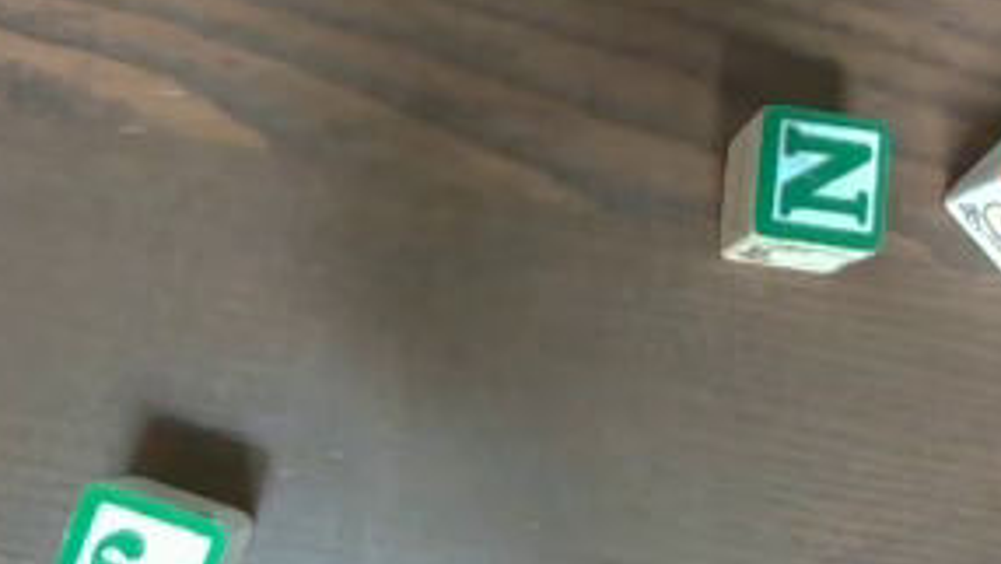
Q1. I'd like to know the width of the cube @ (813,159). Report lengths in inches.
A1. approx. 1.4 in

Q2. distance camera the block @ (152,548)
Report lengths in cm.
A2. approx. 22.3 cm

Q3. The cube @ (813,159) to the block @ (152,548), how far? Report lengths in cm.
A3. approx. 15.7 cm

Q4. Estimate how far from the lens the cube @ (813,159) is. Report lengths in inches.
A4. approx. 9.6 in

